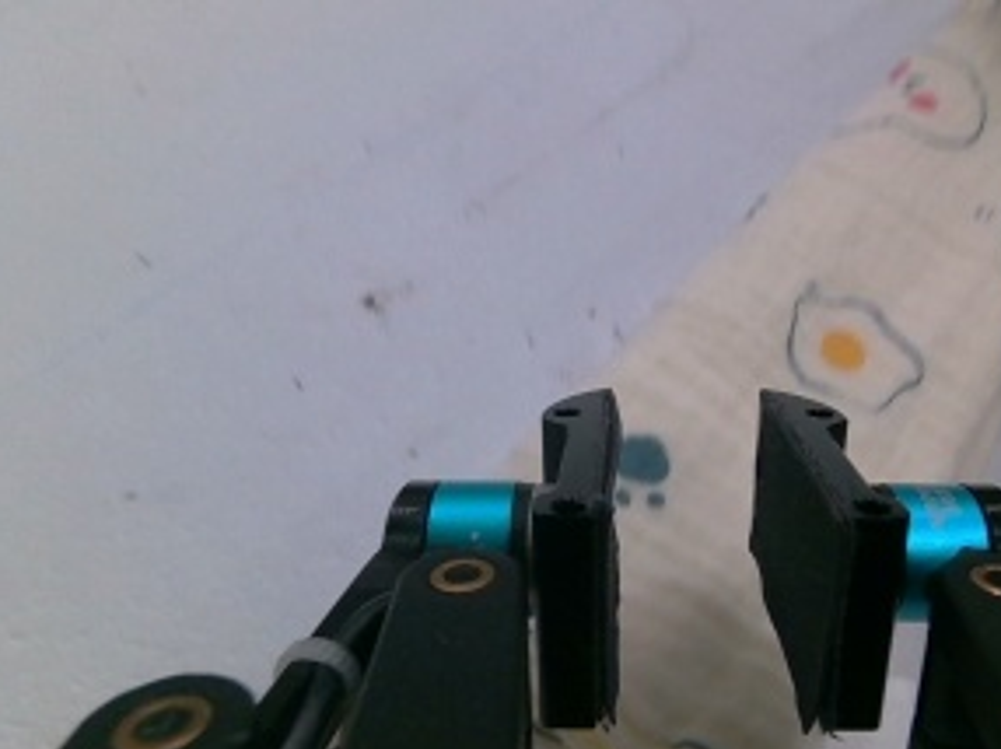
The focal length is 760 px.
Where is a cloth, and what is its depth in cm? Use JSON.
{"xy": [873, 306], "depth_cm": 16.6}
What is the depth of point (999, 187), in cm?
19.5
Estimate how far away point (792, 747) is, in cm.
10.1
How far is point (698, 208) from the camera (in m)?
0.209
